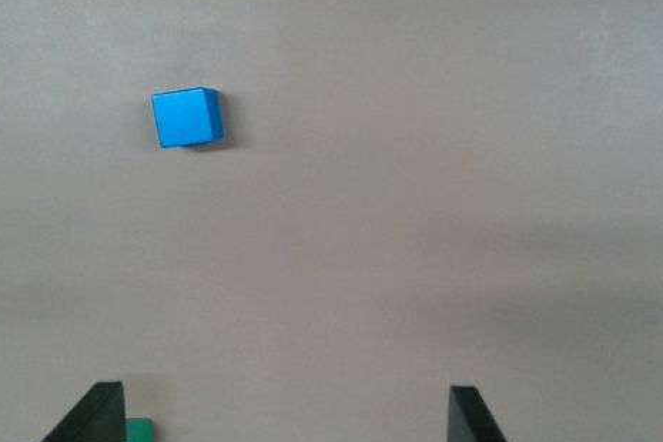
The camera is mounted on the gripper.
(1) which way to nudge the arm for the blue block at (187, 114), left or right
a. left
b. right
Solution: a
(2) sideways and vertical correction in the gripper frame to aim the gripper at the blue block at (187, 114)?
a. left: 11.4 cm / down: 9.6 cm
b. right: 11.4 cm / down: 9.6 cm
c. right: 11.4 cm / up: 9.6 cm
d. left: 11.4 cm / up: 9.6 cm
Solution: d
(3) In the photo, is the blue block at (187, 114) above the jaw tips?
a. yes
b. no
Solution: a
